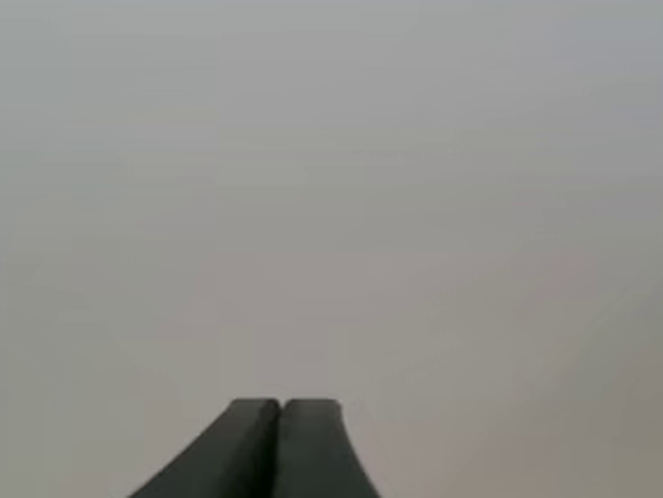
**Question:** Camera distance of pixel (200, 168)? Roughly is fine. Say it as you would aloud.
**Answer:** forty-eight centimetres

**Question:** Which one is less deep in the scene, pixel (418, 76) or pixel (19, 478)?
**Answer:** pixel (418, 76)

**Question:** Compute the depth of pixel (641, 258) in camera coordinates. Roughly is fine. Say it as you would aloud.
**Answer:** forty-nine centimetres

